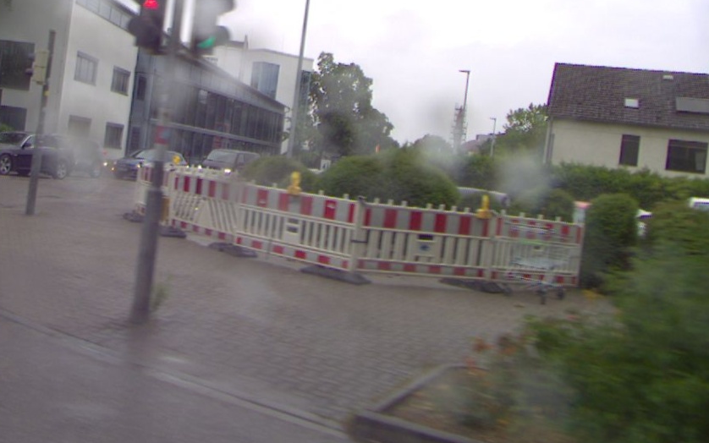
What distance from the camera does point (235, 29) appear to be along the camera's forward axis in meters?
7.60

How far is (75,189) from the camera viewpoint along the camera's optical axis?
23847 millimetres

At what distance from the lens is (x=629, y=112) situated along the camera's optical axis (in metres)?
52.8

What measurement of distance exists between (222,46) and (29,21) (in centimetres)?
3825

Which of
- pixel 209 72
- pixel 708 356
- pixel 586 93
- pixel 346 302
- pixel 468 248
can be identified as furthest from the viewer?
pixel 586 93

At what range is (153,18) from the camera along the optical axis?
22.6ft

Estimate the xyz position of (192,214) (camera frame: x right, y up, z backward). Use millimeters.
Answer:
(-2675, 100, -13635)

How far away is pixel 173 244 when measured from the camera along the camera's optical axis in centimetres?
1263

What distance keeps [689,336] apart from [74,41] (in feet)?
135

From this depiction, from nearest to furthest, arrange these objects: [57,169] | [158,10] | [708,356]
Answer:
[708,356] < [158,10] < [57,169]

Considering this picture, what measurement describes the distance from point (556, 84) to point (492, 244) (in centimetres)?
4579

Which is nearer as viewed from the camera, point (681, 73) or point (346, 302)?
point (346, 302)

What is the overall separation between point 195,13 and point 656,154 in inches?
1918

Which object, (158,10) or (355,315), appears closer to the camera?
(158,10)

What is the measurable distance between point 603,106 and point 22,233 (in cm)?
4636

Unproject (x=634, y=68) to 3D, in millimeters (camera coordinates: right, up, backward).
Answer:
(17611, 9707, -58114)

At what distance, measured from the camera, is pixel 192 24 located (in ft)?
22.0

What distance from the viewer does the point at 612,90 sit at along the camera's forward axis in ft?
183

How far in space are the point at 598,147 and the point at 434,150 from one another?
76.0 ft

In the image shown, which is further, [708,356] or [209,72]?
[209,72]

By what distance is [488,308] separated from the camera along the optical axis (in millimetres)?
10903

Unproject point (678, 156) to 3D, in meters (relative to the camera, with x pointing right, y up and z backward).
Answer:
(19.43, 4.04, -56.70)

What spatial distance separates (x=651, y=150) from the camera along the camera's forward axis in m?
52.0
